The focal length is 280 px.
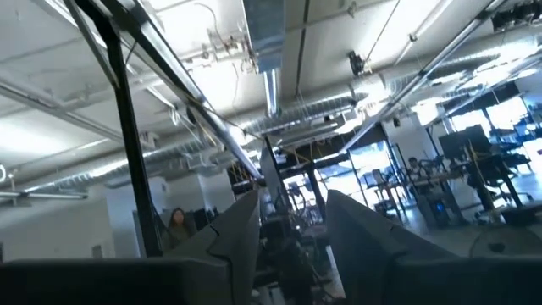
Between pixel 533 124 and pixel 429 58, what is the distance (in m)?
2.028

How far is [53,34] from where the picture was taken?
86.80 inches

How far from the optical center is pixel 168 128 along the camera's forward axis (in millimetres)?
4187

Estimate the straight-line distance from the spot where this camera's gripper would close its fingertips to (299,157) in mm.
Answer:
5223

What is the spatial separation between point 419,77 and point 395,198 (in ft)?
6.692

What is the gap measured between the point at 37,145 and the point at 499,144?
6.687 meters

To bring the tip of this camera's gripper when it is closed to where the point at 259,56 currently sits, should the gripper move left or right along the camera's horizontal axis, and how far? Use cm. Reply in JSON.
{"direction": "left", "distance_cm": 9.4}

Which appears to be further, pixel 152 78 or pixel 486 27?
pixel 486 27

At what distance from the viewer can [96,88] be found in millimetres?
2904

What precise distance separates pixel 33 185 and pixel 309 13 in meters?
4.341

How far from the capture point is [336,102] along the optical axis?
476.8 centimetres

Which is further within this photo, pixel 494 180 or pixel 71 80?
pixel 494 180

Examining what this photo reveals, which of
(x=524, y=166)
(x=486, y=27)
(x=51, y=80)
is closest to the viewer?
(x=51, y=80)

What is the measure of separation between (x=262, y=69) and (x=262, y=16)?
73.0cm

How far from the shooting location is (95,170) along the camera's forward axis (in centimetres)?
408.6

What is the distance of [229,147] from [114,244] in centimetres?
234.8

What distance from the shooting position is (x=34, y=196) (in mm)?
4150

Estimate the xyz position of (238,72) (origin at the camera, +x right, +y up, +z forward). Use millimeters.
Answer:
(-360, 976, 3304)

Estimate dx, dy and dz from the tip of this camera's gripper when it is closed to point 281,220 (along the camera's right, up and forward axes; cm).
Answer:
(2.1, -14.0, 54.4)

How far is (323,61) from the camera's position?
3635 mm

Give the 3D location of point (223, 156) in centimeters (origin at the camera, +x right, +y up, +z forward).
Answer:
(-89.6, -4.8, 546.7)

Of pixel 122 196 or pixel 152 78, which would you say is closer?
pixel 152 78

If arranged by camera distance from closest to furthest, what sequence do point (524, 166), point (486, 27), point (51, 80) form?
point (51, 80), point (486, 27), point (524, 166)

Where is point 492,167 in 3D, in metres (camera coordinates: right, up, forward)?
(3.317, -0.199, 4.038)

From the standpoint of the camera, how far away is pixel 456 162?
14.298 feet

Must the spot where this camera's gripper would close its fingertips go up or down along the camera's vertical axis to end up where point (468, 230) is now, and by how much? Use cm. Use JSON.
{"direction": "down", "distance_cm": 108.9}

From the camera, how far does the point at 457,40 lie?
3740 mm
